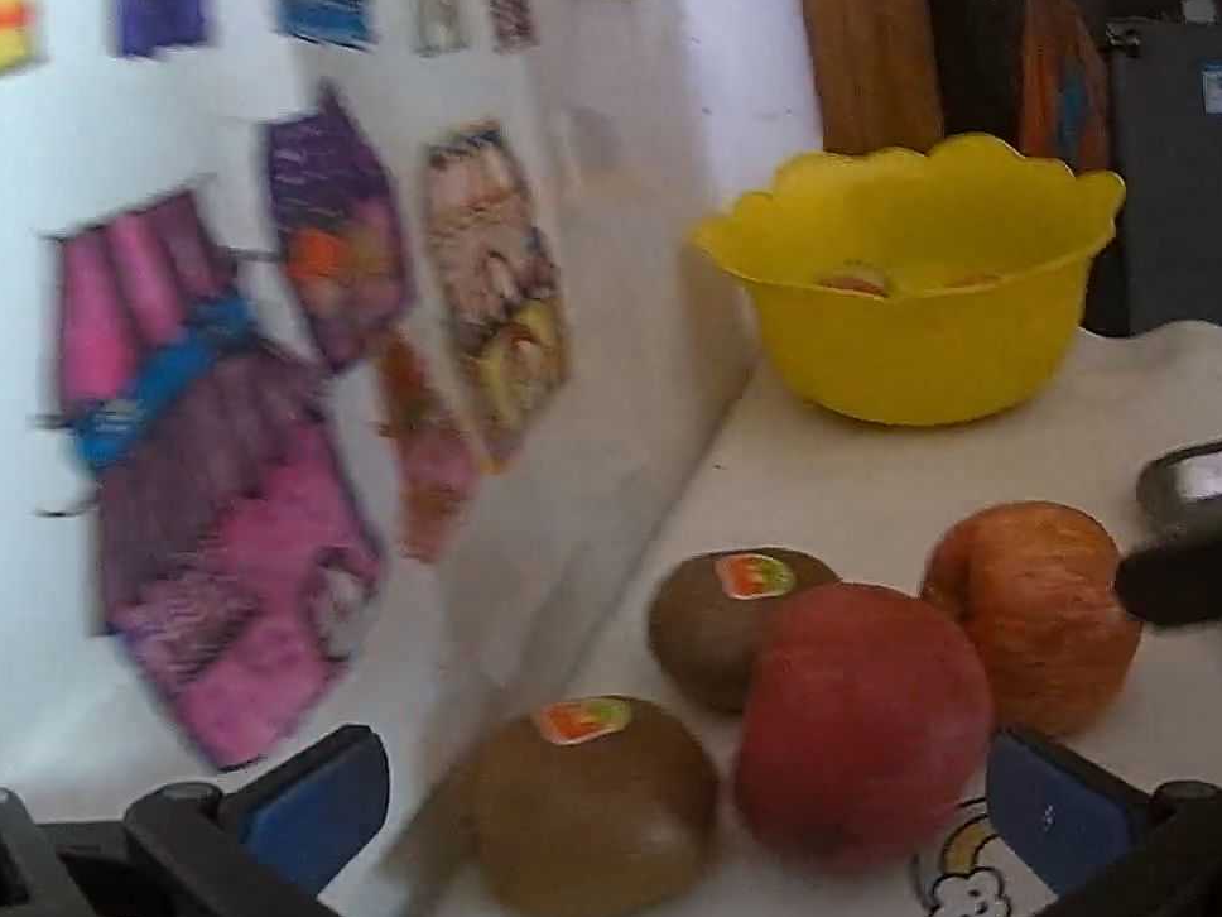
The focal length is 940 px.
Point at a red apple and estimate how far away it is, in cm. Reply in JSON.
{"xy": [867, 705], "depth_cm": 20.1}
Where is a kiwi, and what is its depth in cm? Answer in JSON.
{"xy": [713, 609], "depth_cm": 27.5}
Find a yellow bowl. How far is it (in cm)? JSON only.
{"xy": [986, 238], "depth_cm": 51.6}
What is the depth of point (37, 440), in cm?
13.1
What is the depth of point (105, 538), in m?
0.15
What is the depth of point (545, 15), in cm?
32.8
